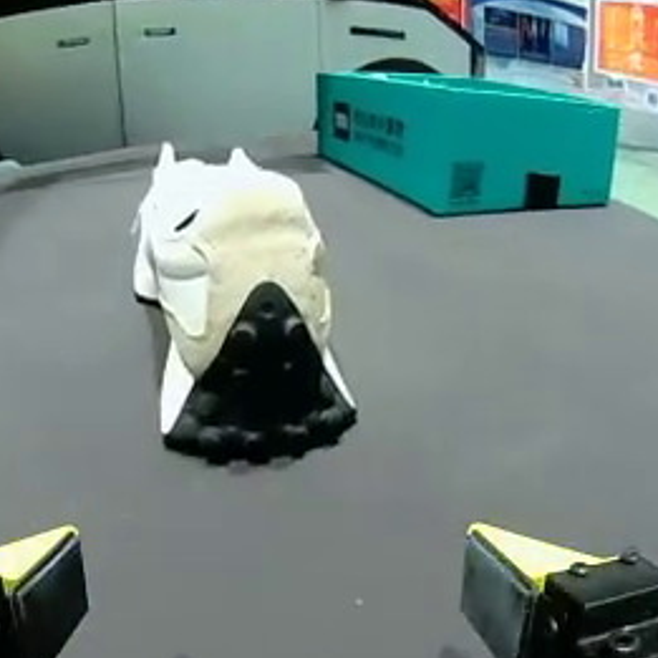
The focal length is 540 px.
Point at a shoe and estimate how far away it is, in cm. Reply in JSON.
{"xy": [225, 233], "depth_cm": 20.9}
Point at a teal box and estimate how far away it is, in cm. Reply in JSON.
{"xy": [467, 144], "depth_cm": 51.2}
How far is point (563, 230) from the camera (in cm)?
51.7
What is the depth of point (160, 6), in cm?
217.8
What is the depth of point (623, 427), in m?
0.24
